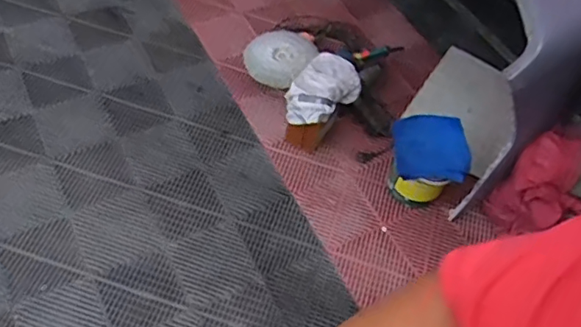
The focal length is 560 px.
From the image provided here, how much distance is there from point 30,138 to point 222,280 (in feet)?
2.553

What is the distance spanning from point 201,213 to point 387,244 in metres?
0.547

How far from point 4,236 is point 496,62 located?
188.0 centimetres

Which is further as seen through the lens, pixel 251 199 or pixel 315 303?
pixel 251 199

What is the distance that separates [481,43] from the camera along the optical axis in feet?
7.627

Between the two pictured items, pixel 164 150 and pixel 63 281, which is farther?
pixel 164 150

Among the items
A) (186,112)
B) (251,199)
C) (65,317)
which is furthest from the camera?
(186,112)

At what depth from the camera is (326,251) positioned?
1594mm

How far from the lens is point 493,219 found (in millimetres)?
1664

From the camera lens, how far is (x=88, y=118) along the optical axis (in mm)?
1820

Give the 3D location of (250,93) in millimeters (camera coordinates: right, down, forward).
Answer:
(-138, -243, 1933)

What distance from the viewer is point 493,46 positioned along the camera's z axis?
90.39 inches

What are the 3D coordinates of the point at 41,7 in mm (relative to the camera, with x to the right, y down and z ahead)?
(-980, -612, 2202)

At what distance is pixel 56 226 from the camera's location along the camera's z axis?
1543 millimetres

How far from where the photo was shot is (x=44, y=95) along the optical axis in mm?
1862

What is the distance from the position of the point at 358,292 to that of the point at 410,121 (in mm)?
502

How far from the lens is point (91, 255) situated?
1.503 m

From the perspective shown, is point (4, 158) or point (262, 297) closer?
point (262, 297)

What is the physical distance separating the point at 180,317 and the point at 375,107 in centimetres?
100.9

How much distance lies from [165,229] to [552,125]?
110.8cm

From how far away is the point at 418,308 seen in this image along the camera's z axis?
346 mm

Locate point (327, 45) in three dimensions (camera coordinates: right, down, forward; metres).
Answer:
(0.142, -0.452, 2.140)

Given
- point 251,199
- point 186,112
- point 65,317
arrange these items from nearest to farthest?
point 65,317, point 251,199, point 186,112
